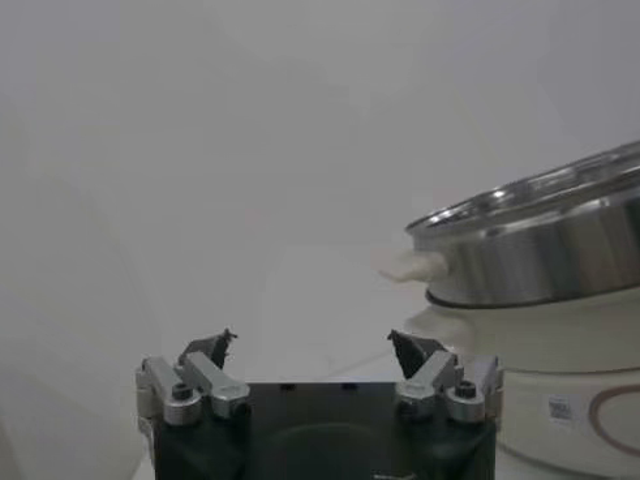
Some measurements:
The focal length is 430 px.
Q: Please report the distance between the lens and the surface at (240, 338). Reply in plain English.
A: The range from the camera to the surface at (240, 338) is 696 mm.
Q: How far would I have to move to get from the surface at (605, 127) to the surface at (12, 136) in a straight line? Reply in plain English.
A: The real-world distance between the surface at (605, 127) and the surface at (12, 136) is approximately 1005 mm.
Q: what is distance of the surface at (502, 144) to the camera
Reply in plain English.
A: From where the picture was taken, the surface at (502, 144) is about 784 mm away.
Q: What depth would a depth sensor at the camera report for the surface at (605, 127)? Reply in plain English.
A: As far as I can tell, the surface at (605, 127) is 823 mm from the camera.
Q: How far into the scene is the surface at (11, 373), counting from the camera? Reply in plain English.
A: In camera coordinates, the surface at (11, 373) has a depth of 616 mm.
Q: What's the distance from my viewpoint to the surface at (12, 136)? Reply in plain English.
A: The depth at the surface at (12, 136) is 598 mm.
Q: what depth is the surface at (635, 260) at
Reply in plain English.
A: The distance between the lens and the surface at (635, 260) is 266 mm.
